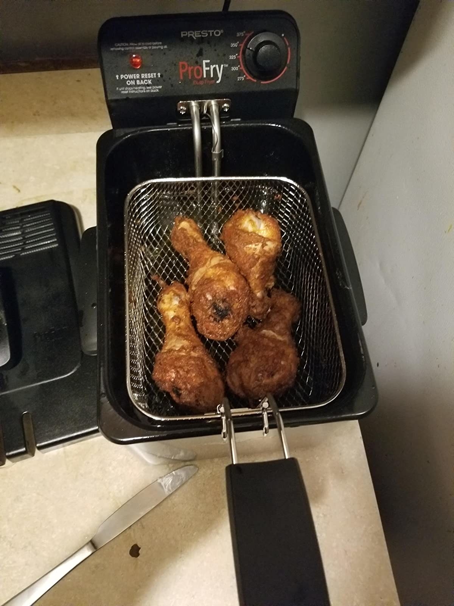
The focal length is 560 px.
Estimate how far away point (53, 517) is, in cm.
49.7
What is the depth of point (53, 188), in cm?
66.4
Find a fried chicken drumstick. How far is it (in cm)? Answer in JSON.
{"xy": [185, 357], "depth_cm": 49.3}
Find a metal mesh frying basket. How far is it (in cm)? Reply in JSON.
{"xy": [172, 266], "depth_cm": 58.9}
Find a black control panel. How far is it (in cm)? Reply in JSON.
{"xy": [199, 65], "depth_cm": 49.0}
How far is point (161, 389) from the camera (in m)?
0.491
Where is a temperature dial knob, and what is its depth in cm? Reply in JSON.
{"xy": [266, 56], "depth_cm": 48.5}
